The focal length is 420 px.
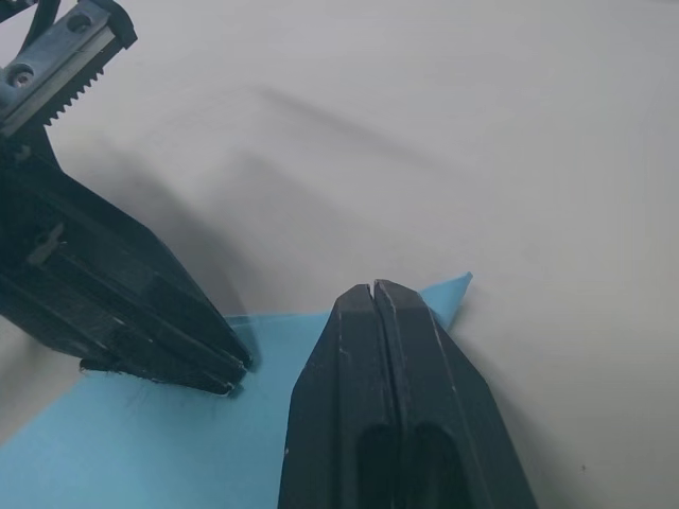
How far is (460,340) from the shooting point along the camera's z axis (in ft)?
0.31

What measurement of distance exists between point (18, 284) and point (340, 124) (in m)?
0.11

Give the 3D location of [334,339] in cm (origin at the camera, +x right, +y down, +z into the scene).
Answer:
(-0.1, 1.5, 7.3)

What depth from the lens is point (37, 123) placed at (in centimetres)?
10.0

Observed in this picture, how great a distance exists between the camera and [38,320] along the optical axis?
9.3cm

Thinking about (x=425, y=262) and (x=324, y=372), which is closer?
(x=324, y=372)

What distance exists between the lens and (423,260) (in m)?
0.11

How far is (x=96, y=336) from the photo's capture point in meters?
0.09

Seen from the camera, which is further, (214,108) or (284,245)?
(214,108)

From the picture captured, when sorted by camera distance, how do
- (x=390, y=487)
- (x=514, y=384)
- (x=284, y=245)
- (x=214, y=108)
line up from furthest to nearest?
(x=214, y=108)
(x=284, y=245)
(x=514, y=384)
(x=390, y=487)

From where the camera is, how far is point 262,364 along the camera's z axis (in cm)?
10.3

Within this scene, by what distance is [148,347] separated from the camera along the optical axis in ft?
0.31

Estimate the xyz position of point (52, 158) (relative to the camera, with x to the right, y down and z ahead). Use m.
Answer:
(-0.078, -0.025, 0.111)

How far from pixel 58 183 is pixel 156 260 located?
30mm

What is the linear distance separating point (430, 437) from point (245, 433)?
0.176 feet

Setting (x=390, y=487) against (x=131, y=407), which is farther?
(x=131, y=407)

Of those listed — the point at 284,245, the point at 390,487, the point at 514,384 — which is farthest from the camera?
the point at 284,245

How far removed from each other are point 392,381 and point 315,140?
0.11m

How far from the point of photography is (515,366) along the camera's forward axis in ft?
0.29

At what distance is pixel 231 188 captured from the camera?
5.91 inches

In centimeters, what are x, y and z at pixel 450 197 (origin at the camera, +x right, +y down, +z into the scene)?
(3.2, -1.6, 12.2)

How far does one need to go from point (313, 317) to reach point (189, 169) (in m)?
0.09
